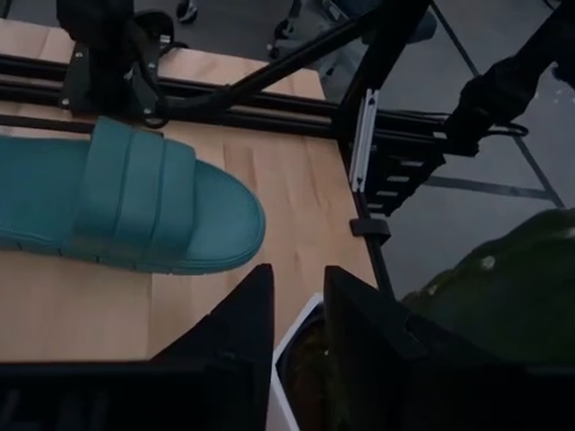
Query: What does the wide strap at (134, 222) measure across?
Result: Approximately 0.070 meters.
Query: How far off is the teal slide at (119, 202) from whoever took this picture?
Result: Approximately 0.242 meters.
